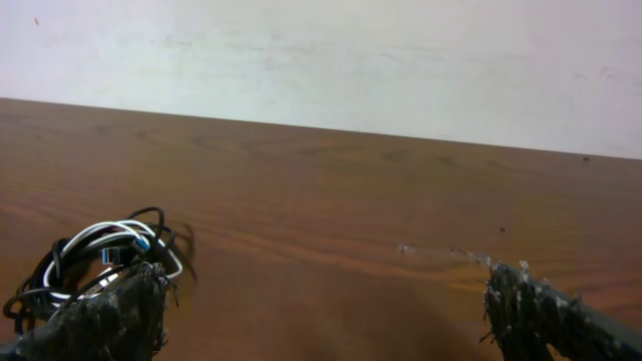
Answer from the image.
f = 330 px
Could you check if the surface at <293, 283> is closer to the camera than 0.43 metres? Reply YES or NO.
YES
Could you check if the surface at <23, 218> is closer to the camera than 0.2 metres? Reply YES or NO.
NO
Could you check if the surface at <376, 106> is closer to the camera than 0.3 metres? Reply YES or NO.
NO
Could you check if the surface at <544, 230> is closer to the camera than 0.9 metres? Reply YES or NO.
YES
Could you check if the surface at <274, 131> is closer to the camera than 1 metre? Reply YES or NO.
YES
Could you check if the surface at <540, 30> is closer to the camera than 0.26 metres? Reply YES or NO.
NO
